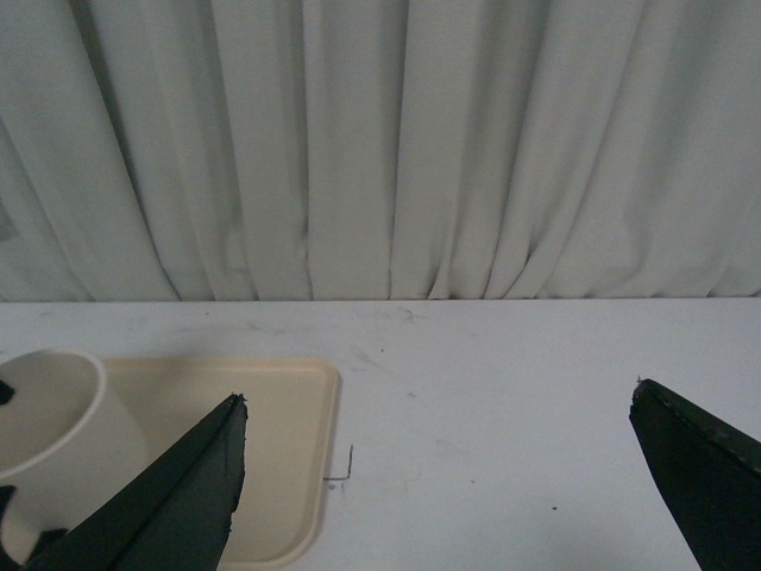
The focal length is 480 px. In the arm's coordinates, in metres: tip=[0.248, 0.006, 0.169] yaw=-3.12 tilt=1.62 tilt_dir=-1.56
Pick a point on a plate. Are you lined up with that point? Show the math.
Plate: pixel (287, 428)
Spot straight below the gripper: below the image
Error right in the image ≈ -0.100 m
Error up in the image ≈ 0.251 m
Image right, in the arm's axes = (cos(yaw), sin(yaw)) = (cos(-3.12), sin(-3.12)) = (-1.000, -0.022)
Image up, in the arm's axes = (-sin(yaw), cos(yaw)) = (0.022, -1.000)
Move = error right * image right + error up * image up = -0.100 * (-1.000, -0.022) + 0.251 * (0.022, -1.000) = (0.106, -0.249) m
New position = tip + move = (0.248, 0.006) + (0.106, -0.249) = (0.354, -0.243) m
Distance to move = sqrt(0.106^2 + (-0.249)^2) = 0.271 m
Lined up (within 0.02 m)? 0.271 >= 0.02, so no
